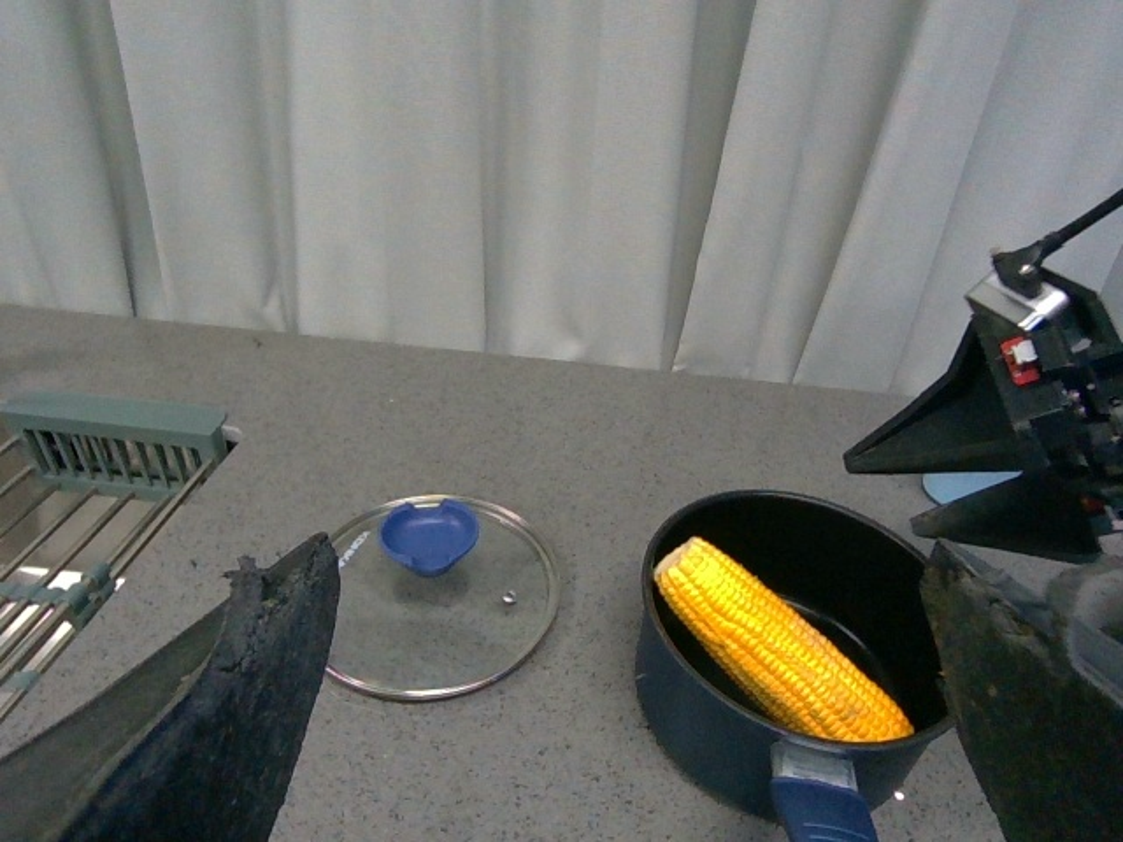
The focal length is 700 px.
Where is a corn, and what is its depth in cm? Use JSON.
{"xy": [813, 692], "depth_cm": 33.7}
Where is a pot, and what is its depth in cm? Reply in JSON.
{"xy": [839, 569], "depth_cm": 43.1}
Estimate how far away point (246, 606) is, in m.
0.079
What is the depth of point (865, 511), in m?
0.566
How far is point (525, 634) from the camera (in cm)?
43.5
